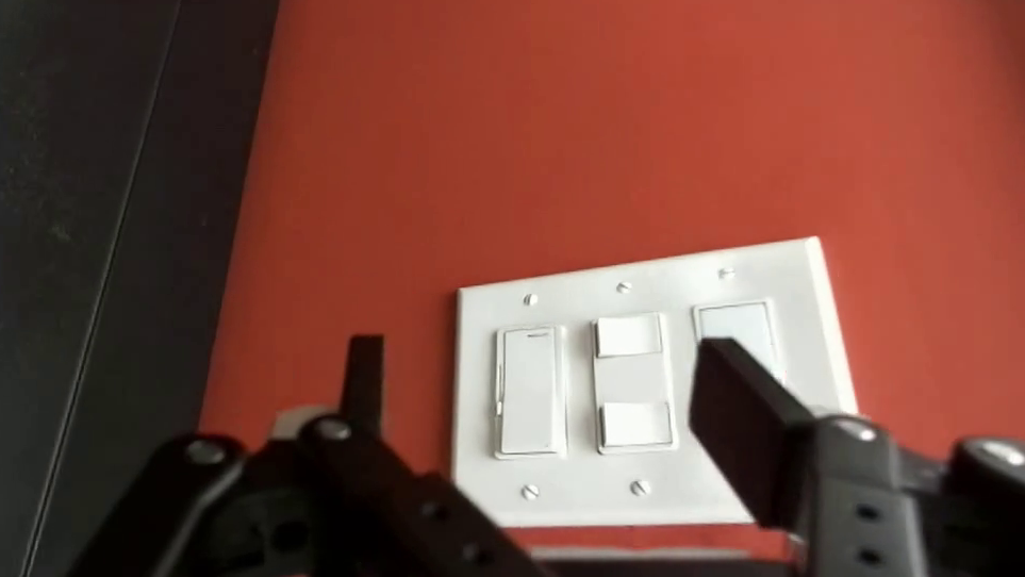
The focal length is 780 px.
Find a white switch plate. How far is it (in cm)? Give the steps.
Location: (580, 481)
Endpoints: (629, 264), (666, 525)
Size in the image = sqrt((666 - 629)^2 + (525 - 264)^2) = 264 px
True size: about 12.1 cm
Depth = focal length * true size / size in the image = 780 * 12.1 / 264 = 35.8 cm
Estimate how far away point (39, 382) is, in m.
0.31
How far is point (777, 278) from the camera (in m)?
0.34
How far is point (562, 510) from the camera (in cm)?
32.8
